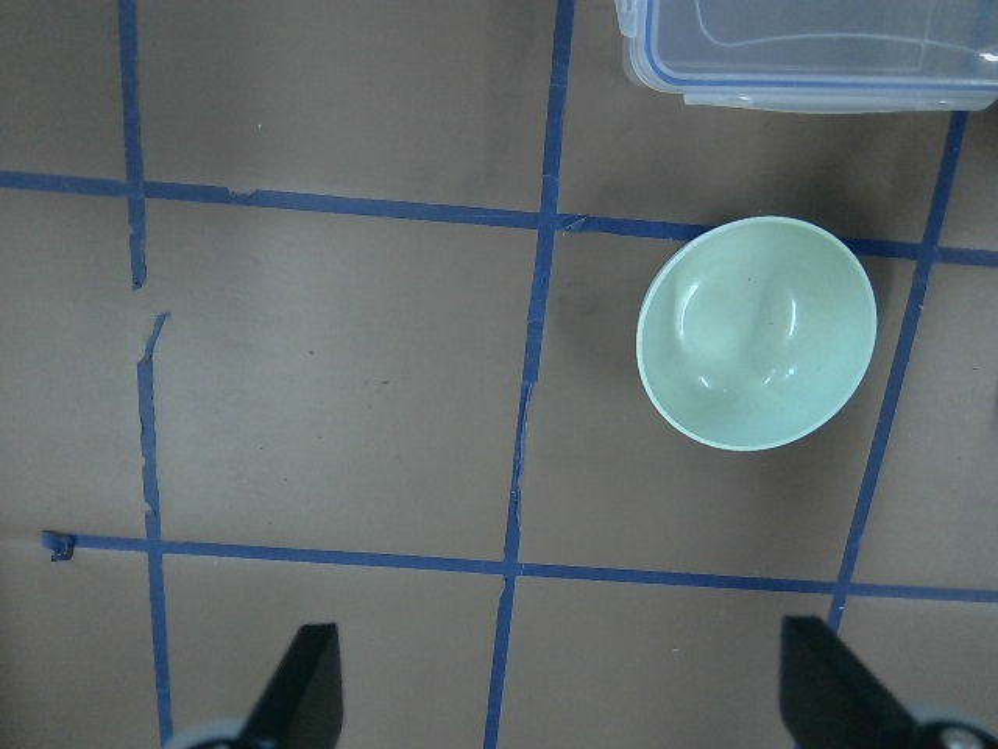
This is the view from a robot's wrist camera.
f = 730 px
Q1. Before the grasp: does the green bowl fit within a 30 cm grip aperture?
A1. yes

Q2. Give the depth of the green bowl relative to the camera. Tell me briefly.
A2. Close to 45.6 cm.

